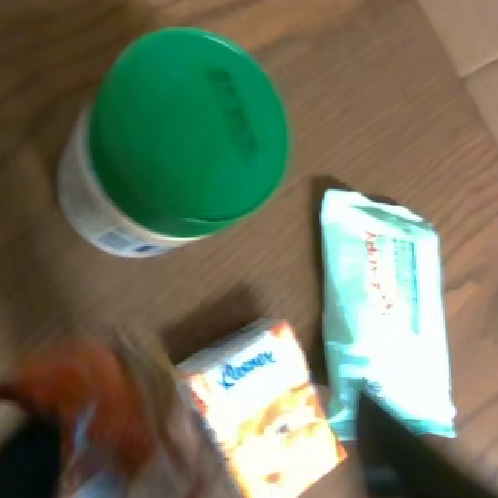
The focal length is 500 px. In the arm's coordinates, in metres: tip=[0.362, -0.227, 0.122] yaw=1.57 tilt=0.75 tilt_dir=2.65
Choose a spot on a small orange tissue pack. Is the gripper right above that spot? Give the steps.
Small orange tissue pack: pixel (263, 417)
Going straight down, the gripper lands at: (72, 387)
Error right in the image ≈ 0.078 m
Error up in the image ≈ -0.013 m
Image right, in the arm's axes = (cos(yaw), sin(yaw)) = (cos(1.57), sin(1.57)) = (0.001, 1.000)
Image up, in the arm's axes = (-sin(yaw), cos(yaw)) = (-1.000, 0.001)
Move = error right * image right + error up * image up = 0.078 * (0.001, 1.000) + (-0.013) * (-1.000, 0.001) = (0.013, 0.078) m
Goal = tip + move = (0.362, -0.227) + (0.013, 0.078) = (0.375, -0.149) m
Distance to move = sqrt(0.013^2 + 0.078^2) = 0.079 m
Lined up (within 0.02 m)? 0.079 >= 0.02, so no
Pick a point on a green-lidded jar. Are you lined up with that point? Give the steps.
Green-lidded jar: pixel (187, 135)
Going straight down, the gripper lands at: (72, 387)
Error right in the image ≈ 0.018 m
Error up in the image ≈ 0.085 m
Image right, in the arm's axes = (cos(yaw), sin(yaw)) = (cos(1.57), sin(1.57)) = (0.001, 1.000)
Image up, in the arm's axes = (-sin(yaw), cos(yaw)) = (-1.000, 0.001)
Move = error right * image right + error up * image up = 0.018 * (0.001, 1.000) + 0.085 * (-1.000, 0.001) = (-0.085, 0.018) m
Goal = tip + move = (0.362, -0.227) + (-0.085, 0.018) = (0.277, -0.209) m
Distance to move = sqrt((-0.085)^2 + 0.018^2) = 0.087 m
Lined up (within 0.02 m)? 0.087 >= 0.02, so no
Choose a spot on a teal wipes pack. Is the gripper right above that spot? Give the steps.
Teal wipes pack: pixel (382, 310)
Going straight down, the gripper lands at: (72, 387)
Error right in the image ≈ 0.165 m
Error up in the image ≈ 0.038 m
Image right, in the arm's axes = (cos(yaw), sin(yaw)) = (cos(1.57), sin(1.57)) = (0.001, 1.000)
Image up, in the arm's axes = (-sin(yaw), cos(yaw)) = (-1.000, 0.001)
Move = error right * image right + error up * image up = 0.165 * (0.001, 1.000) + 0.038 * (-1.000, 0.001) = (-0.038, 0.165) m
Goal = tip + move = (0.362, -0.227) + (-0.038, 0.165) = (0.324, -0.062) m
Distance to move = sqrt((-0.038)^2 + 0.165^2) = 0.169 m
Lined up (within 0.02 m)? 0.169 >= 0.02, so no
